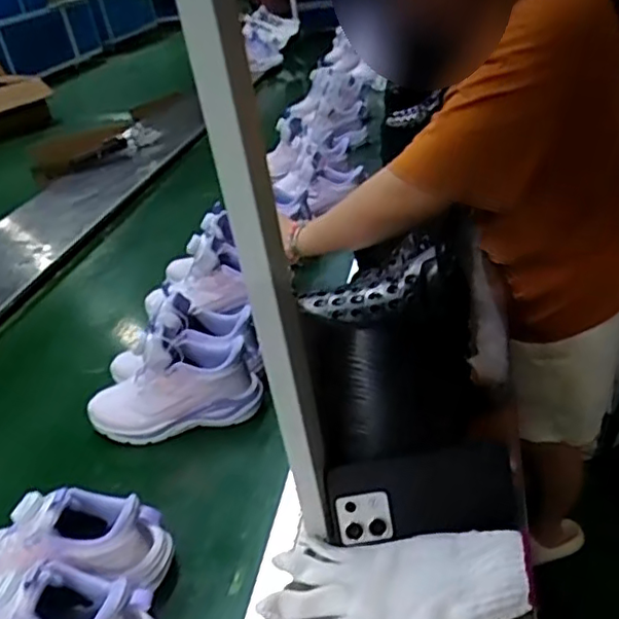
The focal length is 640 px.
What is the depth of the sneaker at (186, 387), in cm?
77.6
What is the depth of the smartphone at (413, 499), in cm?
58.8
